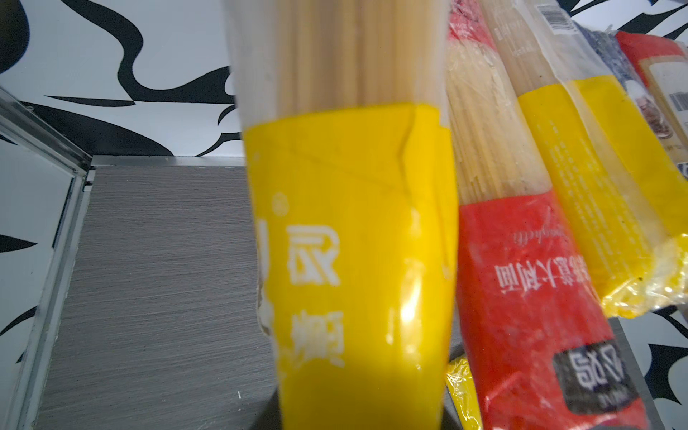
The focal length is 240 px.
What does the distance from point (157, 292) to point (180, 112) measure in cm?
28.0

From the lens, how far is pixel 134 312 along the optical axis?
1.234ft

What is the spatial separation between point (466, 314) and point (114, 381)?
0.49 m

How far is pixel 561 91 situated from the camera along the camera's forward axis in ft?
0.57

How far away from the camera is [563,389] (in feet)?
0.31

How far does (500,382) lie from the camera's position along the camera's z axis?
0.331 feet

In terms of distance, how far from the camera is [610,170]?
0.15 m

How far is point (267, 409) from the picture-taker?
6.3 cm

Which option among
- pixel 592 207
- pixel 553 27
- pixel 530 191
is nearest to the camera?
pixel 530 191

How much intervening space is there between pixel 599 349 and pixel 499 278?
0.04m

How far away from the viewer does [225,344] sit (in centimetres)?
38.9

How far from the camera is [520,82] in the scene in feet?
0.62

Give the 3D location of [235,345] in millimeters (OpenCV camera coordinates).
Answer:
(-188, 212, 391)

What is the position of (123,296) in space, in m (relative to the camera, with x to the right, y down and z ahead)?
(-0.360, 0.133, 0.379)

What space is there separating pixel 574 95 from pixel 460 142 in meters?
0.11

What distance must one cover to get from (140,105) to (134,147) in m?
0.12

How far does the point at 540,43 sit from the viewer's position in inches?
7.46

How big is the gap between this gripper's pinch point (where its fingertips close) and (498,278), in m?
0.07

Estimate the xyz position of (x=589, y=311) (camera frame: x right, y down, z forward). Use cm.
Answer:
(10.4, 4.3, 10.5)

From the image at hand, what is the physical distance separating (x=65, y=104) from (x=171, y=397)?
0.43m

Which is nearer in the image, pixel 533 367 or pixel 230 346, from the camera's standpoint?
pixel 533 367

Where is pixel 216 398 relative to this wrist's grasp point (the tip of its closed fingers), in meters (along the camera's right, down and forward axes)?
(-0.204, 0.221, 0.268)

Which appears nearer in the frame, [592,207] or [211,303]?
[592,207]

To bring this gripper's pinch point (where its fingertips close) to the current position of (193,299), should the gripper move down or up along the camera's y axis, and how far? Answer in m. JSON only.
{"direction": "down", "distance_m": 0.094}

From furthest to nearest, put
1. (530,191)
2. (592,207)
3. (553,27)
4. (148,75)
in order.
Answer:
(148,75)
(553,27)
(592,207)
(530,191)

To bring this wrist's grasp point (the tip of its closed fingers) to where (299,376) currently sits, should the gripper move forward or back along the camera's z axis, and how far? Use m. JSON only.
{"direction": "back", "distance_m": 0.037}

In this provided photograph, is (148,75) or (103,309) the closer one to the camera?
(148,75)
